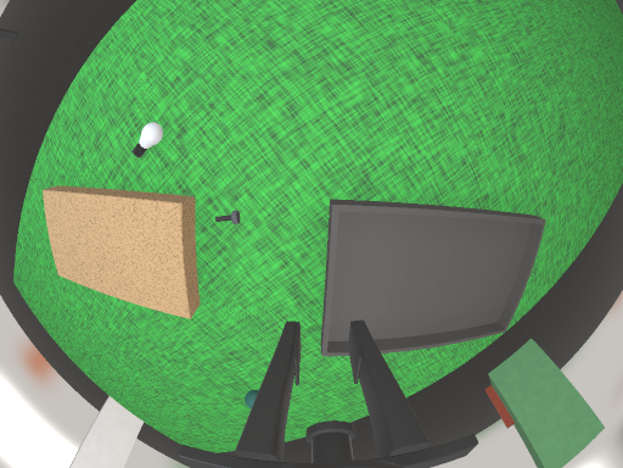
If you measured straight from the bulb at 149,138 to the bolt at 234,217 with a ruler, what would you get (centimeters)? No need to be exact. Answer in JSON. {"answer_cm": 11}
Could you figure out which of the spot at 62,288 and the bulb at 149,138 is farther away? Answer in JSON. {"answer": "spot at 62,288"}
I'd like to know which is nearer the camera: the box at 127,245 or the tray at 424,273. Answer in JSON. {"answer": "box"}
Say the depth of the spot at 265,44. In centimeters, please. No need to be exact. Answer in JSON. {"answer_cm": 16}
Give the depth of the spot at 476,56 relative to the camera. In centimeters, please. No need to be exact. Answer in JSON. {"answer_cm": 16}
